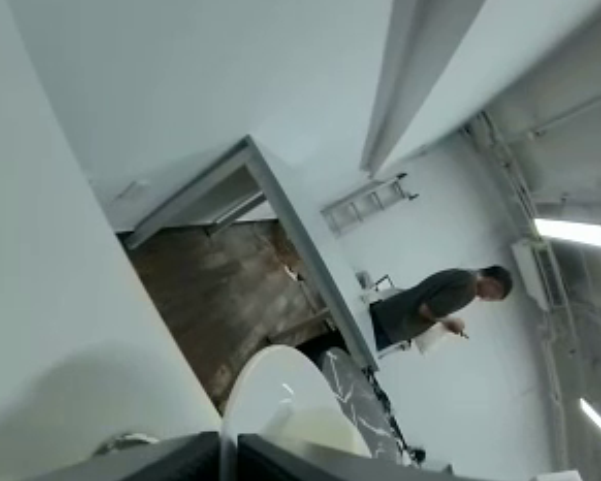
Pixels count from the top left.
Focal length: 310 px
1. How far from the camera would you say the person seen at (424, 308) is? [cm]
The camera is 163.6 centimeters from the person seen at (424, 308).
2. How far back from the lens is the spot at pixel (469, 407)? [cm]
Looks like 455.8 centimeters.
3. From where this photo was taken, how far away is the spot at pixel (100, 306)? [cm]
The camera is 15.6 centimeters from the spot at pixel (100, 306).
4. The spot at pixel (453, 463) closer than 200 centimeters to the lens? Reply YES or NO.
NO
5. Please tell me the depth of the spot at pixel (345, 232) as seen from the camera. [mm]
4873 millimeters from the camera.
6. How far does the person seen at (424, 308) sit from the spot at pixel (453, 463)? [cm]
The distance is about 503.0 centimeters.
